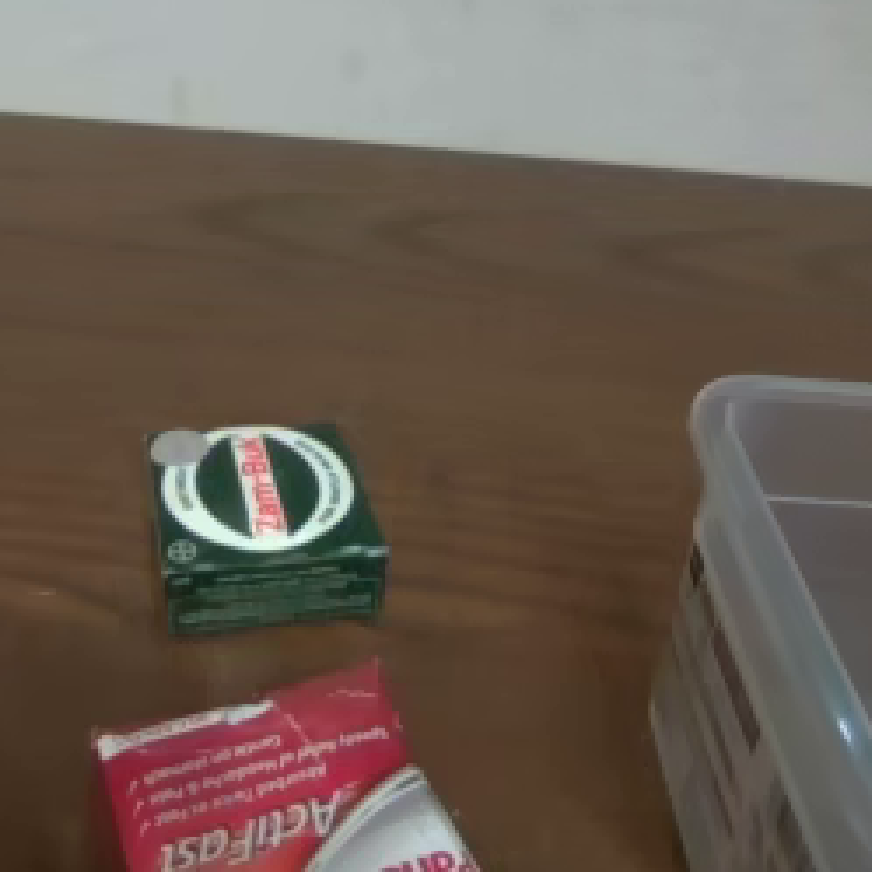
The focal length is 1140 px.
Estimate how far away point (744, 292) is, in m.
0.522
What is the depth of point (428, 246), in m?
0.529
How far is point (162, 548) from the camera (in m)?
0.313
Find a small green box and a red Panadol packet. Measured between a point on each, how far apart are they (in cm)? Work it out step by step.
Small green box: at (271, 537), depth ~ 32.1 cm
Red Panadol packet: at (285, 828), depth ~ 23.4 cm
Offset in the image plane ~ 4.3 cm
Depth offset = 32.1 - 23.4 = 8.7 cm
Straight-line distance = sqrt(offset in the image plane**2 + depth offset**2) = sqrt(4.3**2 + 8.7**2) = 9.7 cm
